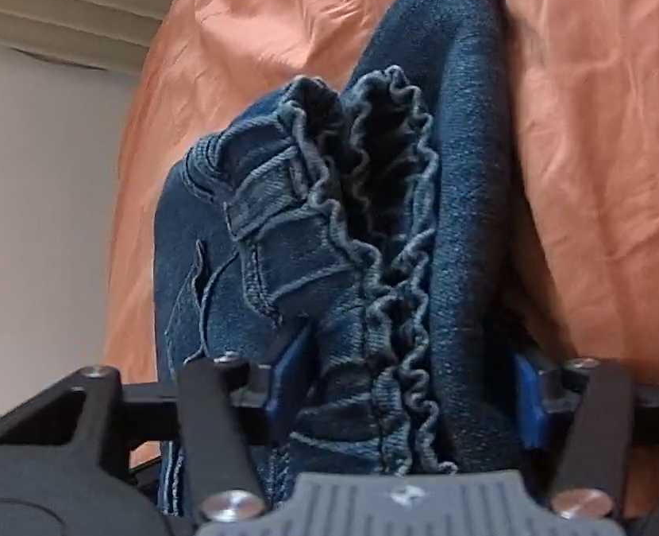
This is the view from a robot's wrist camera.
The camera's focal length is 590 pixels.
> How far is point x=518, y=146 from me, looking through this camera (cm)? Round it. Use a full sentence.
Point x=518, y=146 lies at roughly 13cm from the camera.
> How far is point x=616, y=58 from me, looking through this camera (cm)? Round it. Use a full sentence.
Point x=616, y=58 lies at roughly 11cm from the camera.
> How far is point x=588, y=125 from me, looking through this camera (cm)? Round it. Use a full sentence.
Point x=588, y=125 lies at roughly 12cm from the camera.
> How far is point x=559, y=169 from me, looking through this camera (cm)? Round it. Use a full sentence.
Point x=559, y=169 lies at roughly 12cm from the camera.
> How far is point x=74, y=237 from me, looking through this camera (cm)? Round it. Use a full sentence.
Point x=74, y=237 lies at roughly 152cm from the camera.
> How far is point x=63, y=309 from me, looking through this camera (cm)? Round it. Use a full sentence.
Point x=63, y=309 lies at roughly 142cm from the camera.
